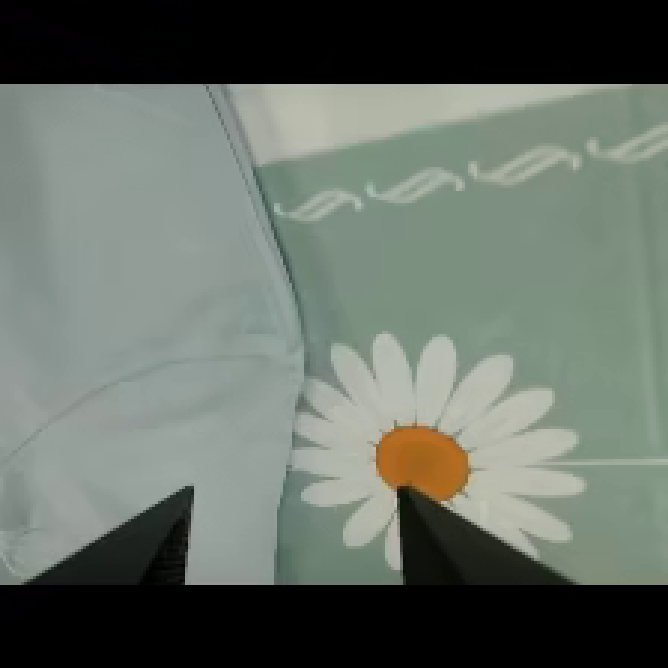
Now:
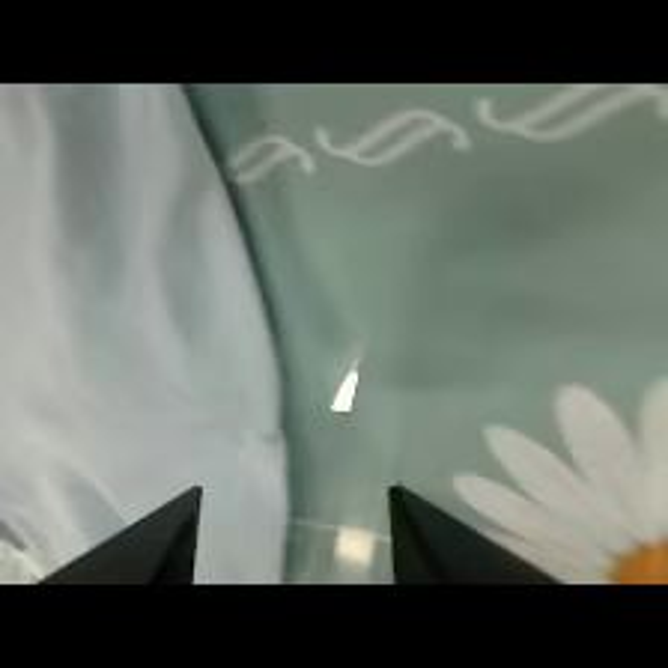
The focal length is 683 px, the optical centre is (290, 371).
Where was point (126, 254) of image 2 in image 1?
[74, 296]
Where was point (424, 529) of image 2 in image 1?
on the gripper
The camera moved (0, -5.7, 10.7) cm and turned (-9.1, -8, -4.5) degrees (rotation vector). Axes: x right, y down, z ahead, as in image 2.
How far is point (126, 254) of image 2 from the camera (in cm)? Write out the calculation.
Same point in image 1: (74, 296)
Lens distortion: small
With the camera's turn undone = (74, 296) rotated by (9.1, 8, 4.5) degrees = (181, 174)
Shift in y = 174 − 254 = -80 px
Pixels from centre = 174 − 371 = -197 px
Depth = (focal length × move down − pixels from centre × move ahead) / shift = (683 × (-5.7) − (-197) × 10.7) / (-80) = (-3893.1 − (-2107.9)) / (-80) = -1785.2 / (-80) = 22.3 cm
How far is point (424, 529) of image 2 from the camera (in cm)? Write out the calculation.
Same point in image 1: it moves with the camera, so can't triangulate
Depth ≈ 16.2 cm
